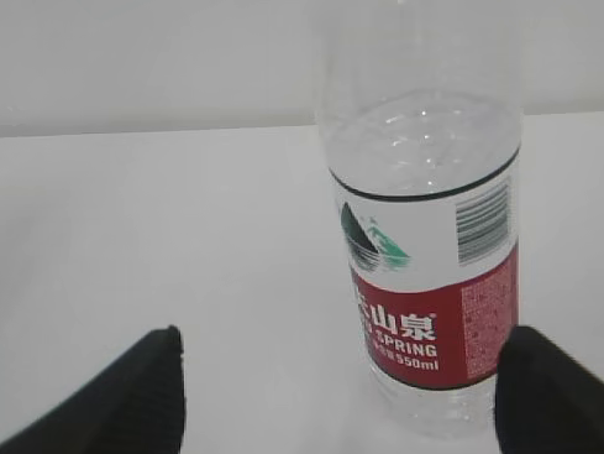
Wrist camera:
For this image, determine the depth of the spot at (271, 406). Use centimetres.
28 cm
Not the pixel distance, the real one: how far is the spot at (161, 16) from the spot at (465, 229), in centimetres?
37 cm
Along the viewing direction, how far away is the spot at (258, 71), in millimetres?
487 mm
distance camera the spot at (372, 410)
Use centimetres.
27 cm
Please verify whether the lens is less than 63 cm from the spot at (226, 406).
Yes
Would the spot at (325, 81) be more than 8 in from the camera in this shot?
Yes
